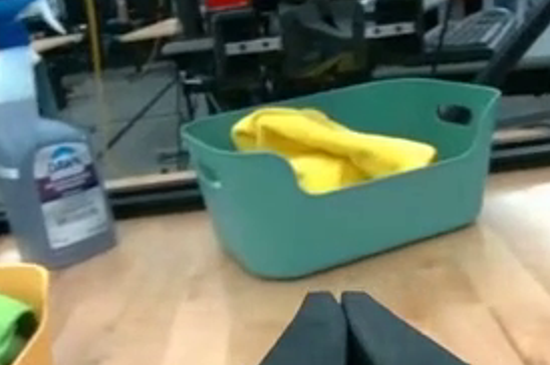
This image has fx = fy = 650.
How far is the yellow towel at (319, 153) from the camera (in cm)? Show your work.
Real size ≈ 15.3 cm
Edges: (233, 127), (388, 175)
Size in pixels = √((388 − 233)² + (175 − 127)²) = 162 px
Distance = focal length × real size ÷ size in pixels = 650 × 15.3 ÷ 162 = 61.4 cm
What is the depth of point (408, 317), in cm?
48.6
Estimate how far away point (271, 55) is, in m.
0.585
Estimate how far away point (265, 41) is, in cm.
58.5
